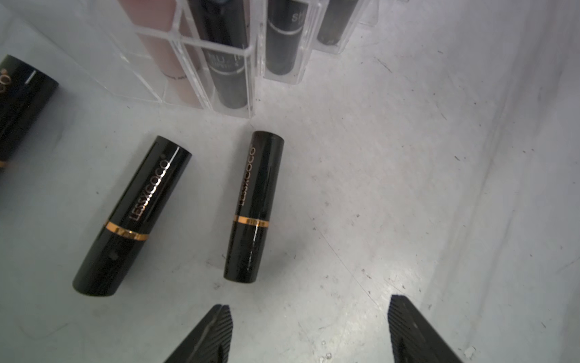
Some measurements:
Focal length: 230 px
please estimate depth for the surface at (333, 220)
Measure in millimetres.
Its depth is about 147 millimetres.

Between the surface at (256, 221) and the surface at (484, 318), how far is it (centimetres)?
~17.4 centimetres

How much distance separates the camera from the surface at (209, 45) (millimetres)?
Approximately 90 millimetres.

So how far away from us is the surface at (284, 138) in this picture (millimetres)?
About 148 millimetres.

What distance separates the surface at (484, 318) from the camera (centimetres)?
Somewhere near 15.7 centimetres.

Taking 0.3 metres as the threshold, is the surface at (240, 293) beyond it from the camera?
no

